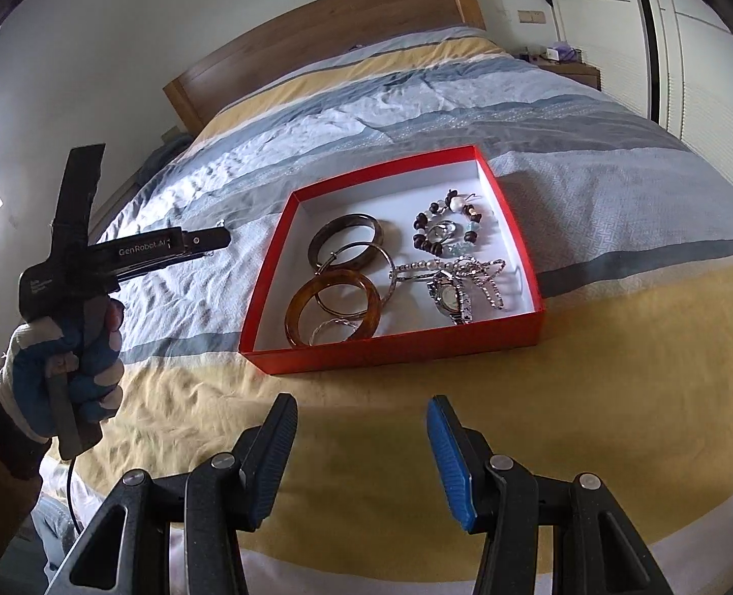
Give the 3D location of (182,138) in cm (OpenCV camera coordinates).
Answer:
(-117.1, -105.4, 158.4)

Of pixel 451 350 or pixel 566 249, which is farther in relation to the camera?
pixel 566 249

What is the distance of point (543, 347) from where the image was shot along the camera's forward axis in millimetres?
171

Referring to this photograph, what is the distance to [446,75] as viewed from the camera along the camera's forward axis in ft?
2.473

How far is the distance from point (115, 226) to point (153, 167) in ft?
3.080

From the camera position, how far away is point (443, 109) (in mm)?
503

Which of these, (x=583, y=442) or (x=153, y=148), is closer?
(x=583, y=442)

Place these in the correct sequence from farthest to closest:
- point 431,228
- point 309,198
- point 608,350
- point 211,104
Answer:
1. point 211,104
2. point 309,198
3. point 431,228
4. point 608,350

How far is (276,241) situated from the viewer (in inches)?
11.32

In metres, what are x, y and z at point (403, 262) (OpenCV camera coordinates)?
(0.030, -0.029, 0.258)

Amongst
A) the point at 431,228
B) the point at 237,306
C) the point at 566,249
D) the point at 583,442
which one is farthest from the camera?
the point at 237,306

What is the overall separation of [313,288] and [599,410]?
0.222 meters

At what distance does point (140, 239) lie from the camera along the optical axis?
150 millimetres

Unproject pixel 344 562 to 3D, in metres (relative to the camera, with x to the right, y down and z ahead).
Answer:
(-0.011, 0.142, 0.124)

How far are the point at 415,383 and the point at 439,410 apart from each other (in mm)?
85

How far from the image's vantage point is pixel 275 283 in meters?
0.269

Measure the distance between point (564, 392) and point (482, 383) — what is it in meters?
0.051

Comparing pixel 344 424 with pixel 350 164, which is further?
pixel 350 164

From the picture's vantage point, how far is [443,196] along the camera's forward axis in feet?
0.960

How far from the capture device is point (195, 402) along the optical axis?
235mm

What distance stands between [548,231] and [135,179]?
7.491ft

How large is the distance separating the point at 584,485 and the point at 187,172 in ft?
4.249

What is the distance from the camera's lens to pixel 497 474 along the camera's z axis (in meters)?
0.067
